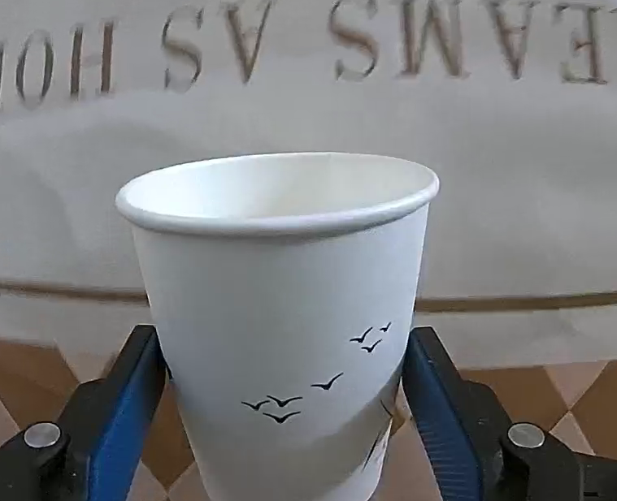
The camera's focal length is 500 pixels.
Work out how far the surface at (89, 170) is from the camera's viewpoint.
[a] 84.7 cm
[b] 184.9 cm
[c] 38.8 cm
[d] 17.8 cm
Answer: d
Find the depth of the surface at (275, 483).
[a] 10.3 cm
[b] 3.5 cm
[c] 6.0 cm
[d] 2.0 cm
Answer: a
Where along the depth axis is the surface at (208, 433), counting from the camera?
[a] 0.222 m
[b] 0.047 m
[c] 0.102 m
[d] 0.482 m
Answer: c
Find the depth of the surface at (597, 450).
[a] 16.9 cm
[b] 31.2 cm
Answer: a
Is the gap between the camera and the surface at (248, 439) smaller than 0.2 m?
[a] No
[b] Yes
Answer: b
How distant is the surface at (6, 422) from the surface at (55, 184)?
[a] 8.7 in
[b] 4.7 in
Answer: b
